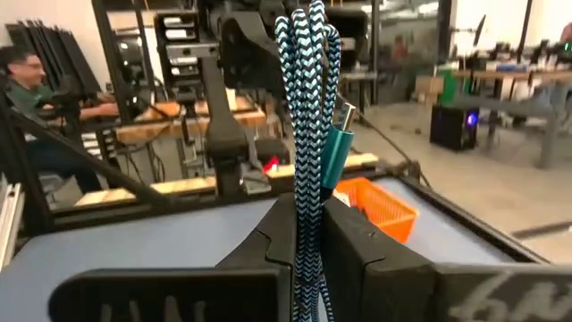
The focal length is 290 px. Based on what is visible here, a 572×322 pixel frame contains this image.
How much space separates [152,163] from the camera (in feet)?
5.21

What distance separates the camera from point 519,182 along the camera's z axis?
2357 mm

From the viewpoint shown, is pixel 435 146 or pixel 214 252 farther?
pixel 435 146

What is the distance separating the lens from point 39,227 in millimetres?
540

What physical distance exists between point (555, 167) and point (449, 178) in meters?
0.96

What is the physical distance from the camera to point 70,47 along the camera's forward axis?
10.795 ft

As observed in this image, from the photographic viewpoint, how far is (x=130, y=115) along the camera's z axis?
176.1cm

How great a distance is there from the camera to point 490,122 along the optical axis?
3.20m

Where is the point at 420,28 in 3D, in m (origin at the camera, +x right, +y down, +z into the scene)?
(2.243, -2.126, 4.717)

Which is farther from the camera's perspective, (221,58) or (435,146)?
(435,146)

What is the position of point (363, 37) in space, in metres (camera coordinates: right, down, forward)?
(0.072, -0.110, 0.262)

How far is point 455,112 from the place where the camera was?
3104 millimetres

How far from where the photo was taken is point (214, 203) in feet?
1.96

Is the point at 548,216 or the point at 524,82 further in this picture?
the point at 524,82

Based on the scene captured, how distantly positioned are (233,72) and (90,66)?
397.5 cm

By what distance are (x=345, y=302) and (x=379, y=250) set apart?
1.7 cm

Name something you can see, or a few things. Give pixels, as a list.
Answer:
- held cable (308, 134)

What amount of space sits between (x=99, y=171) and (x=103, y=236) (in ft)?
0.40
